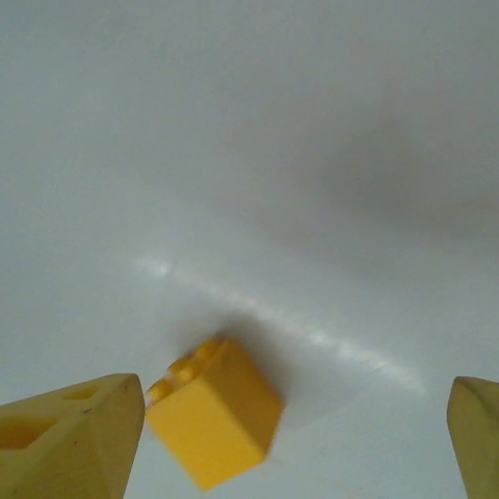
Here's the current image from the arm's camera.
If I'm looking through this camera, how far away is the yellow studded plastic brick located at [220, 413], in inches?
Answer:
~5.6 inches
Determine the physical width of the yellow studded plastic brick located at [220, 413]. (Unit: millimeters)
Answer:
~43 millimeters
